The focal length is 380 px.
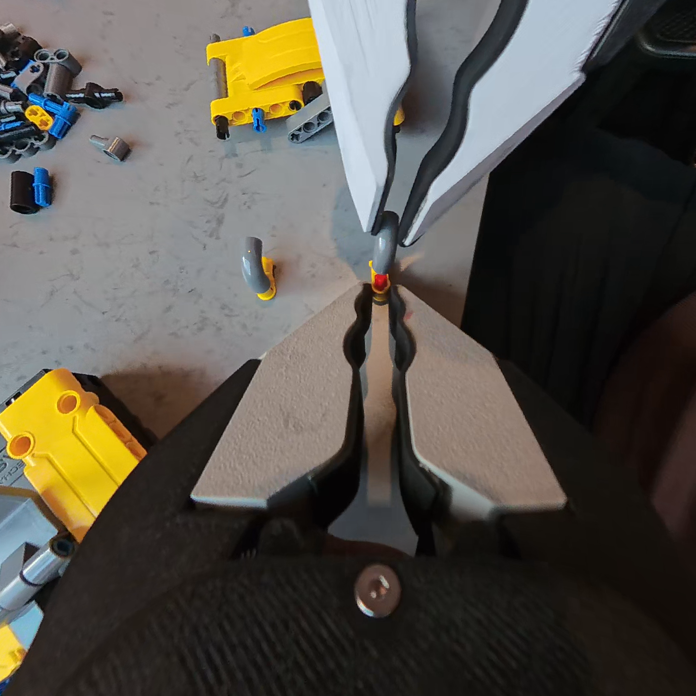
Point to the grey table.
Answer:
[149, 224]

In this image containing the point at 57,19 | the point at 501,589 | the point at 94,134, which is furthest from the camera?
the point at 57,19

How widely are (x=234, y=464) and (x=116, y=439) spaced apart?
0.064m

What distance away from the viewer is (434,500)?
0.232ft

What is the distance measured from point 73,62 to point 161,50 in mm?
39

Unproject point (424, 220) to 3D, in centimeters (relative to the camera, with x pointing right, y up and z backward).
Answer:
(2.4, 3.9, -11.2)

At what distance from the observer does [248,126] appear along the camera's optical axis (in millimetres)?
173

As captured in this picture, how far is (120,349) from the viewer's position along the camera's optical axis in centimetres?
15.9

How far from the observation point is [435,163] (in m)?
0.098

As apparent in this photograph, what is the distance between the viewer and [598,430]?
0.709 feet

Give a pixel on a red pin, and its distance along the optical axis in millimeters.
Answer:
(378, 282), 137 millimeters

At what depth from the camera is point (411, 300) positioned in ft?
0.387

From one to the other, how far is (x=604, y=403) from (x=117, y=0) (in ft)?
1.123

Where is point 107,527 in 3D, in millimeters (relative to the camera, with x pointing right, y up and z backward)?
(-37, -28, -66)

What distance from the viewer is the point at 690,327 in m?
0.181

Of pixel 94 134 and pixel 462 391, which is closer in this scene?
pixel 462 391

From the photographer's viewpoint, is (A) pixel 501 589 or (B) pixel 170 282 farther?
(B) pixel 170 282

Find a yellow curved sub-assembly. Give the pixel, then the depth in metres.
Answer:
(267, 76), 0.152 metres

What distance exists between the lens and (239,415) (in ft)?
0.274

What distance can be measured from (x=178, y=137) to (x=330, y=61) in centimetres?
11.9
